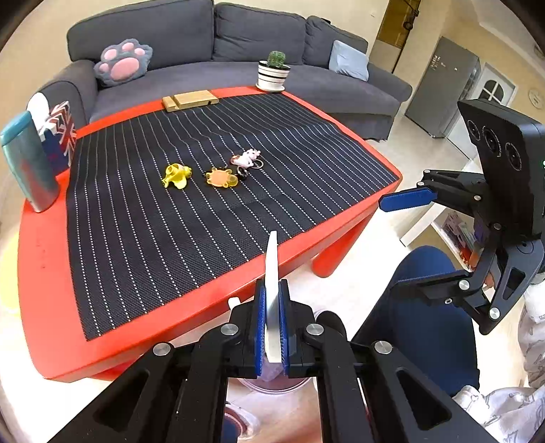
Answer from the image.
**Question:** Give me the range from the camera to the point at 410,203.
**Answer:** The camera is 7 inches from the point at 410,203.

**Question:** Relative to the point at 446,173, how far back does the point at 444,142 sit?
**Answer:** Looks like 102 inches.

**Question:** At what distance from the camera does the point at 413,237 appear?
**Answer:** Estimated at 36 inches.

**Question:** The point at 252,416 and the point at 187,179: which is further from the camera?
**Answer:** That's the point at 252,416.

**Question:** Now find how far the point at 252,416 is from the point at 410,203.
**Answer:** Roughly 25 inches in a straight line.

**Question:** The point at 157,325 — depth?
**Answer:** Its depth is about 7 inches.

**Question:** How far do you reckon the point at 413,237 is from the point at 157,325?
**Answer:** Close to 43 inches.

